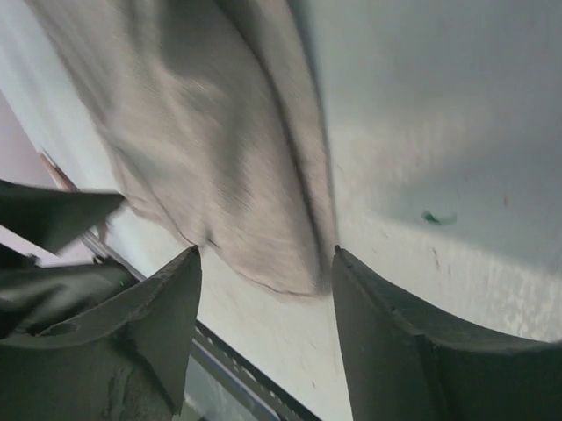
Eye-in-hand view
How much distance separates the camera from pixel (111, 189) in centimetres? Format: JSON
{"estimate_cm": 42.6}
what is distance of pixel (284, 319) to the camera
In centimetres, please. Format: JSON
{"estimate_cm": 27.6}
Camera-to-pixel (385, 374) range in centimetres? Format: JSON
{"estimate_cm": 8.2}
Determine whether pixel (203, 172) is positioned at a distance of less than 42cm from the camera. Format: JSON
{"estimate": true}
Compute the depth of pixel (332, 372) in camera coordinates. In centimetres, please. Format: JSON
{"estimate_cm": 26.5}
